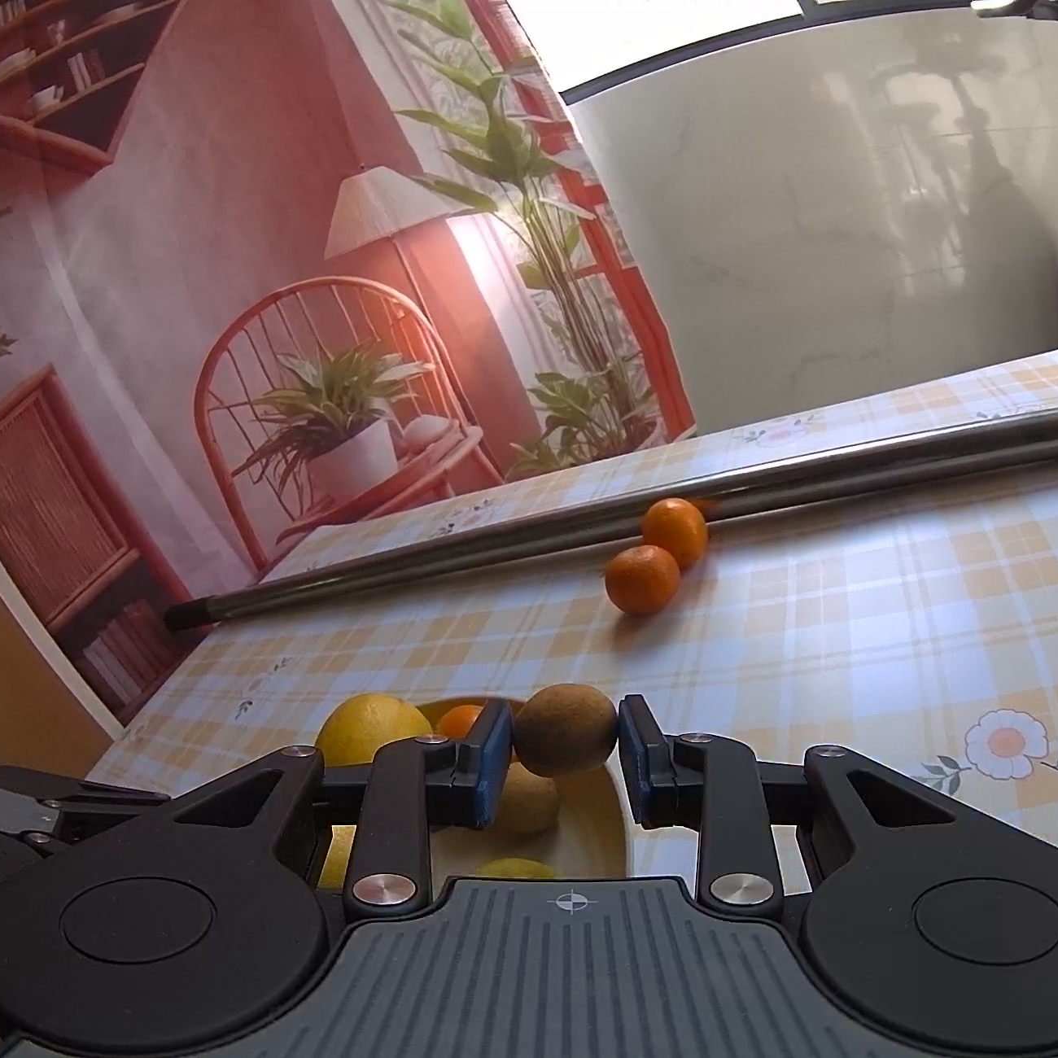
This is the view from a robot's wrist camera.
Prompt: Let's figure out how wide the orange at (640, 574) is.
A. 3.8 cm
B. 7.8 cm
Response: A

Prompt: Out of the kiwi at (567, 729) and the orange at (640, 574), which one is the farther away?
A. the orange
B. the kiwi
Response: A

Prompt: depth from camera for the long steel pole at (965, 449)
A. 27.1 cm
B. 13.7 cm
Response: A

